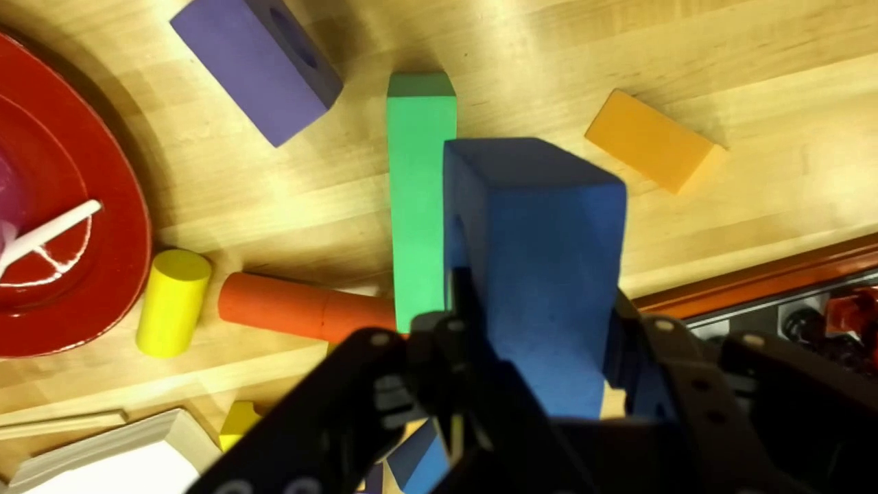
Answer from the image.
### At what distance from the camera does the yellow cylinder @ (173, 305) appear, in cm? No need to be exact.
35 cm or so.

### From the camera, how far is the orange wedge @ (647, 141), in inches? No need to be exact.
Its depth is about 13 in.

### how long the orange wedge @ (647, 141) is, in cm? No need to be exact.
Probably 8 cm.

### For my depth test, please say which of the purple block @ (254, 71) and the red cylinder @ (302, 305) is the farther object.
The red cylinder is farther.

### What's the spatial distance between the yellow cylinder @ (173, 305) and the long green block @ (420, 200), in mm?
Around 201 mm, point to point.

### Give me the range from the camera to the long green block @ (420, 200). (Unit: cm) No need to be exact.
28 cm or so.

